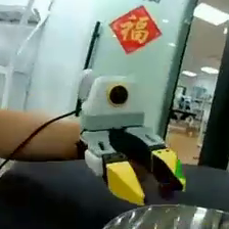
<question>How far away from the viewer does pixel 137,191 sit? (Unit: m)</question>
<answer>0.179 m</answer>
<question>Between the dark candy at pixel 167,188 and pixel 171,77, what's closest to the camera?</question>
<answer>the dark candy at pixel 167,188</answer>
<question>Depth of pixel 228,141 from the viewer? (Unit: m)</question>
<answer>0.803 m</answer>
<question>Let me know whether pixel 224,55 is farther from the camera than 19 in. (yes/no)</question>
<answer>yes</answer>
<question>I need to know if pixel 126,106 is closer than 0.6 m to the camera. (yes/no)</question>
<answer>yes</answer>
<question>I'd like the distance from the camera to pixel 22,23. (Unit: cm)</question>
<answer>158.2 cm</answer>
